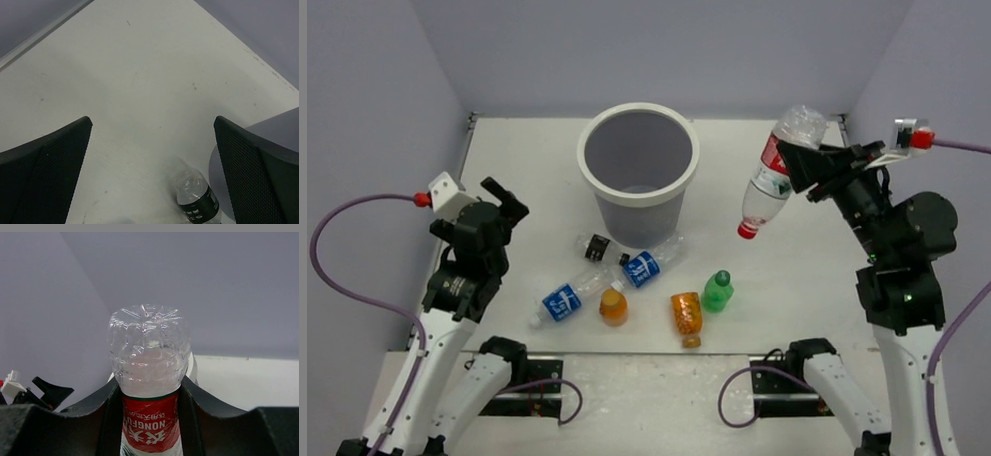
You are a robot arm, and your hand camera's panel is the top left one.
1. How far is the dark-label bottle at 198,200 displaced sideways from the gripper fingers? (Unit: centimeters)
right 6.8 centimeters
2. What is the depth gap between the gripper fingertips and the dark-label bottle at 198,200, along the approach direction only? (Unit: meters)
0.018 meters
